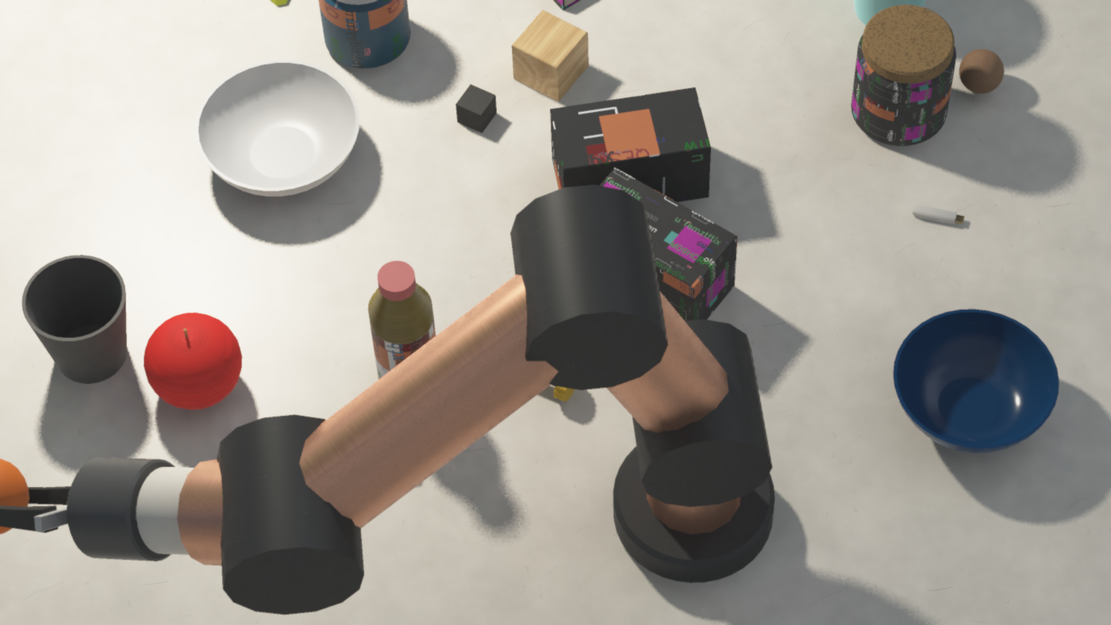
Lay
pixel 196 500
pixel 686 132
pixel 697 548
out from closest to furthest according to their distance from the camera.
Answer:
pixel 196 500
pixel 697 548
pixel 686 132

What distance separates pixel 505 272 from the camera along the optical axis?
2.253m

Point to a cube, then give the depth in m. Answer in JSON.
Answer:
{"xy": [550, 55], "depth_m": 2.321}

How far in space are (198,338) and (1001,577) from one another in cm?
67.4

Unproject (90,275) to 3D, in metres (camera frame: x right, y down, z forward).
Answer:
(-0.387, -0.031, 2.182)

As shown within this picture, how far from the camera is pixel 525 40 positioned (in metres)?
2.331

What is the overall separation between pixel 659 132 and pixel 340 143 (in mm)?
287

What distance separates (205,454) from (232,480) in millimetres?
334

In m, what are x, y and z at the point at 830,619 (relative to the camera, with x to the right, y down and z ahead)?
(0.216, 0.242, 2.063)

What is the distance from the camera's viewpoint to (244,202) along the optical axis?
2.301 m

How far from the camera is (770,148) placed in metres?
2.320

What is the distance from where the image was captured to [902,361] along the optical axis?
2151 millimetres

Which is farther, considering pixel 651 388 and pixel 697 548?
pixel 697 548

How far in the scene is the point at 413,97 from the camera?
7.745ft

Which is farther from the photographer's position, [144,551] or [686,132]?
[686,132]

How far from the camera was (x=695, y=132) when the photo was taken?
2.239 meters

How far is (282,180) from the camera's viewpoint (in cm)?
230.8

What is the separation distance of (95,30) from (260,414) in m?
0.452
